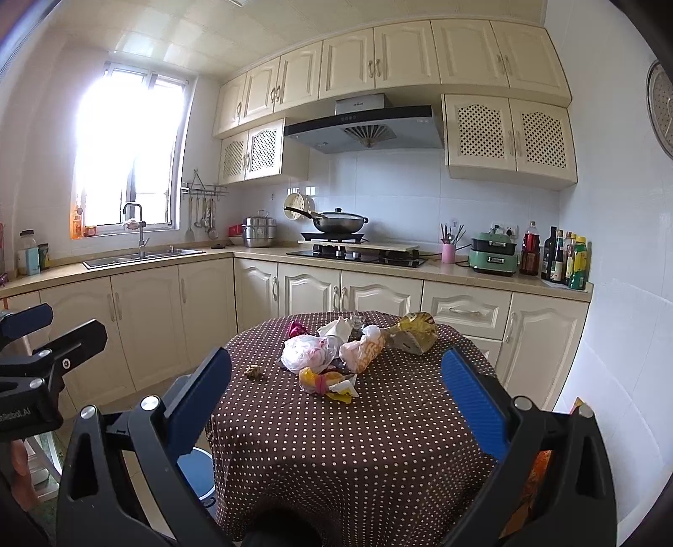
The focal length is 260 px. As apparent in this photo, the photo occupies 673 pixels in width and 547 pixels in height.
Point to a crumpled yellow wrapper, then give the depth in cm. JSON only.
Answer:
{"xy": [326, 381], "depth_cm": 37.9}

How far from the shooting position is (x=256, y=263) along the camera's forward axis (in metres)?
1.563

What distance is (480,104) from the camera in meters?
1.018

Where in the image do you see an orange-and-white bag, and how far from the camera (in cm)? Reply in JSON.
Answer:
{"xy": [364, 351], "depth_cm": 45.5}

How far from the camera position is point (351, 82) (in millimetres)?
1235

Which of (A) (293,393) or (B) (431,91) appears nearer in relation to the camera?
(A) (293,393)

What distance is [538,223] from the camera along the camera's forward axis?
1.216 m

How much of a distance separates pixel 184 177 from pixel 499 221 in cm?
231.9

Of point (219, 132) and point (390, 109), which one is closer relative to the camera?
point (390, 109)

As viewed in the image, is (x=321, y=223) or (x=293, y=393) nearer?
(x=293, y=393)

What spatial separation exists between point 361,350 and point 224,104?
2.338 m

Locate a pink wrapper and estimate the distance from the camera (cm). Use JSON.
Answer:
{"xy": [297, 327], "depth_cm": 55.7}

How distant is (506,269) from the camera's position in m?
1.011

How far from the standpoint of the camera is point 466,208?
144.1cm

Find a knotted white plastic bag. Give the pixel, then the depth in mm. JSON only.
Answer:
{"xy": [307, 354], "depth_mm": 403}

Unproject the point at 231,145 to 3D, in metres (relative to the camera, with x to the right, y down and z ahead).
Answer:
(-0.895, -1.122, 1.936)

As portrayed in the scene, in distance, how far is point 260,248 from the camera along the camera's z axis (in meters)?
1.816

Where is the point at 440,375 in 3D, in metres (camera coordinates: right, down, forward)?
(0.197, 0.187, 0.430)

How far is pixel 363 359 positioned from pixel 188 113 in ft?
7.578

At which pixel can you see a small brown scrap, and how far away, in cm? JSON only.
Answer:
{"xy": [253, 371], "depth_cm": 41.4}

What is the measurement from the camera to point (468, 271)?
1.158m

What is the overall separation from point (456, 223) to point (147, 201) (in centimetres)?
227.0

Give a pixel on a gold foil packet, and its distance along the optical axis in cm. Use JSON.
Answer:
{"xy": [414, 333], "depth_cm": 51.6}
